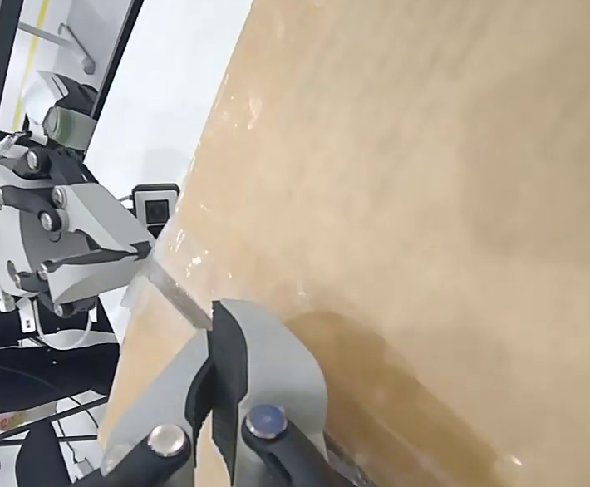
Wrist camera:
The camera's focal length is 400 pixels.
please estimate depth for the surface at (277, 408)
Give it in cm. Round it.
roughly 8 cm
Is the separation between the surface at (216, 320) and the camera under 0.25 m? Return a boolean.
true
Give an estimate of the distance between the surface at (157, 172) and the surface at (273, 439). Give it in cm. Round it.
roughly 43 cm
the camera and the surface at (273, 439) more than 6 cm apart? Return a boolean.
true
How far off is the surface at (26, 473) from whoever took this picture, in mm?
roughly 1021 mm
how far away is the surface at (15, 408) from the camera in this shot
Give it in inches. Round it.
roughly 31 in
